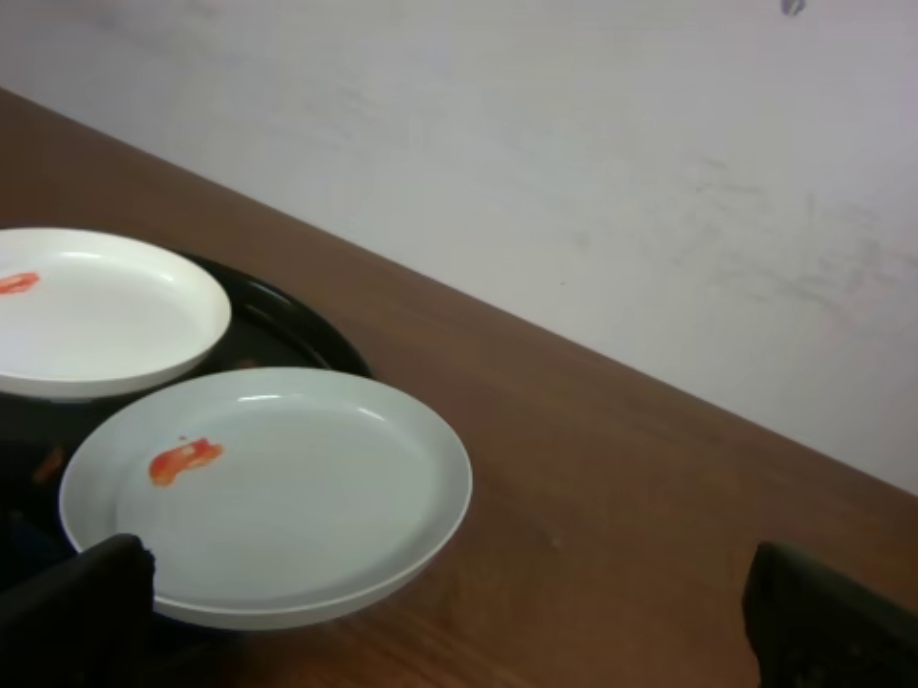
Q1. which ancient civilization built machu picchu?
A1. the inca built machu picchu in the 15th century.

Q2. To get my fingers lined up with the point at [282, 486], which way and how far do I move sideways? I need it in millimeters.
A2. Left 89 millimetres

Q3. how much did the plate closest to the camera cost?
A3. can't tell from the photo

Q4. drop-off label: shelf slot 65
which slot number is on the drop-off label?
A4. slot 65

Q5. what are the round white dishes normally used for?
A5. they're normally used for serving or holding food.

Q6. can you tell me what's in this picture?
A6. two round white plates with orange-red smears sit by a dark round tray on a brown wooden surface, with a pale scuffed wall behind and dark gripper fingers at the bottom edge.

